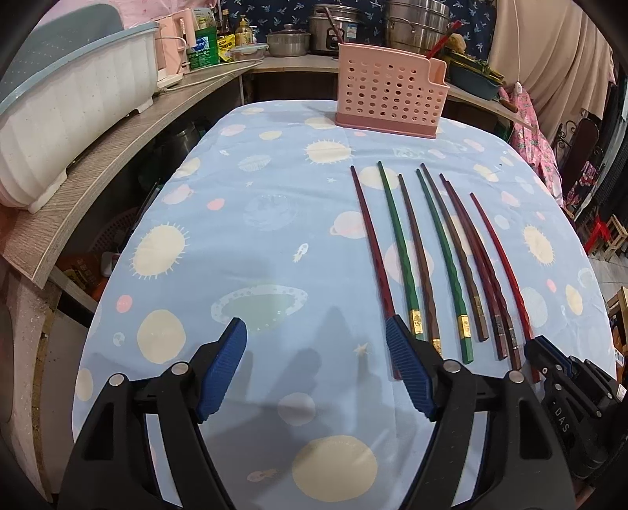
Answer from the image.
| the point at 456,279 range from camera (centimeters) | 18.6 |
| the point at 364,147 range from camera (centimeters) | 31.6 |
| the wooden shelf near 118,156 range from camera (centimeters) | 21.2 |
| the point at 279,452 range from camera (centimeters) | 11.5 |
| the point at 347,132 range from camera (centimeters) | 34.8 |
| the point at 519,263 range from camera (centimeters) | 20.1 |
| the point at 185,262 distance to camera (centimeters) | 20.0 |
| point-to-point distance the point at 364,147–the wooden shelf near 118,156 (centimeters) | 33.8 |
